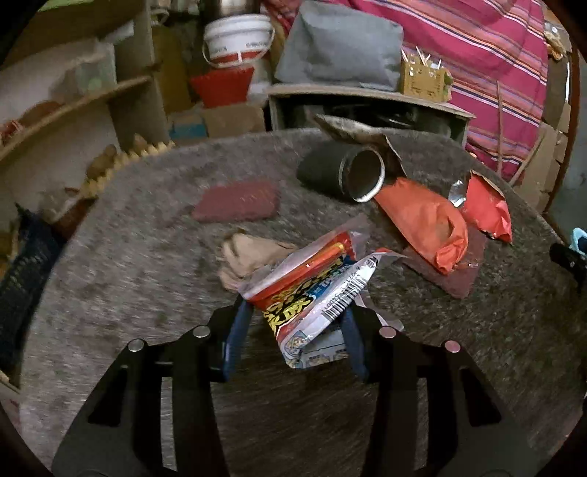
the dark can how wide
a. 17 cm
b. 6 cm
c. 12 cm
d. 8 cm
b
Depth estimate for the orange bag, please.
a. 16 cm
b. 24 cm
c. 36 cm
a
Is it the grey table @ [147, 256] or the crumpled brown paper that's farther from the camera?
a. the crumpled brown paper
b. the grey table
b
